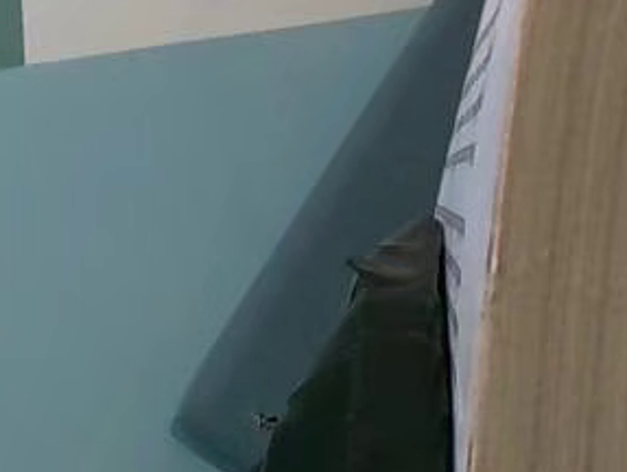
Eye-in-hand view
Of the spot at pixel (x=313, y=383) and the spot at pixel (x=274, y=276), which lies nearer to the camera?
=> the spot at pixel (x=313, y=383)
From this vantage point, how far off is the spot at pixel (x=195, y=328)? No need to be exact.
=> 35 inches
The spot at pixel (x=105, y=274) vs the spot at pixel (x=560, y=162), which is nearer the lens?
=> the spot at pixel (x=560, y=162)
